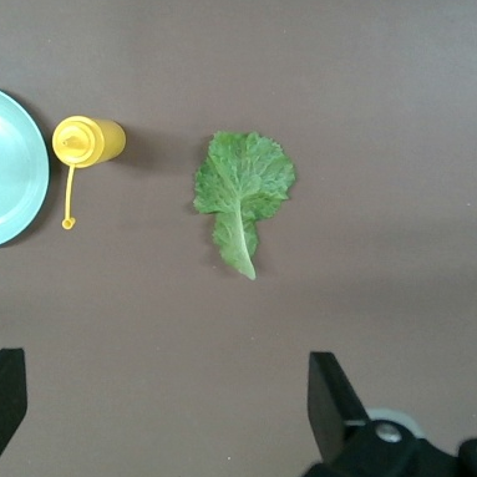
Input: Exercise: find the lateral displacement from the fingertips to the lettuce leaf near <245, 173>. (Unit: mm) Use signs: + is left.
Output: -64
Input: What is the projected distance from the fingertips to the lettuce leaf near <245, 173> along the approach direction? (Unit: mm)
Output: 408
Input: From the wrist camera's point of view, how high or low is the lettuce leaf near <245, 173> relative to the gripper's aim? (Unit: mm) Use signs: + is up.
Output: +29
